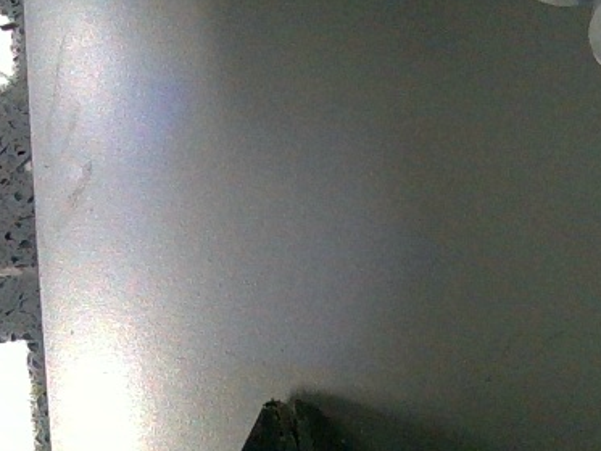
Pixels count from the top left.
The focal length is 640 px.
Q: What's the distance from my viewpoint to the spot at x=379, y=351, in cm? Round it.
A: Estimated at 11 centimetres.
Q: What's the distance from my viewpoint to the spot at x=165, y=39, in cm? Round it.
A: Estimated at 12 centimetres.
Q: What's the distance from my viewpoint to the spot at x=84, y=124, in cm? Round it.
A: Estimated at 12 centimetres.
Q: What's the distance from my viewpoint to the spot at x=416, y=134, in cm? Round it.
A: Estimated at 11 centimetres.
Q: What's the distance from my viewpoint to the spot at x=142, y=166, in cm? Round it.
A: Estimated at 12 centimetres.
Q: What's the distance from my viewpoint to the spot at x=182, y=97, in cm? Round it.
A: Estimated at 12 centimetres.
